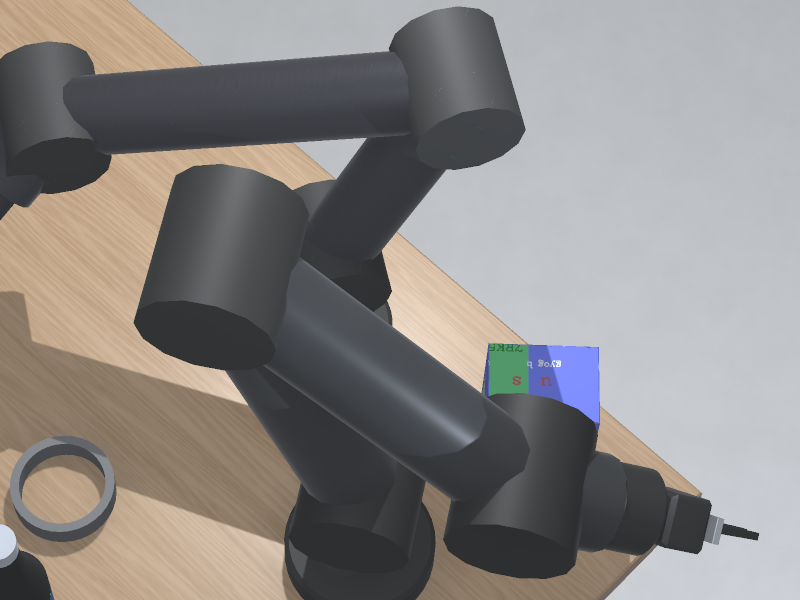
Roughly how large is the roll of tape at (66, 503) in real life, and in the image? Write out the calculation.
Real size ≈ 9.5 cm
Opposite edges: (50, 438), (76, 539)
Size in the image = √((76 - 50)² + (539 - 438)²) = 104 px
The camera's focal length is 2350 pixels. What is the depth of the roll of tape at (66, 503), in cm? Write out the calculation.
Distance from the camera = focal length × real size / size in the image = 2350 × 9.5 / 104 = 214.7 cm
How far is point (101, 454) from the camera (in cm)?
208.8
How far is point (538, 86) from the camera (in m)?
3.071
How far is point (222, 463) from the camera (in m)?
2.114
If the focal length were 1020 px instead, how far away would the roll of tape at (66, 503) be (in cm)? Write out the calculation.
Distance from the camera = focal length × real size / size in the image = 1020 × 9.5 / 104 = 93.2 cm
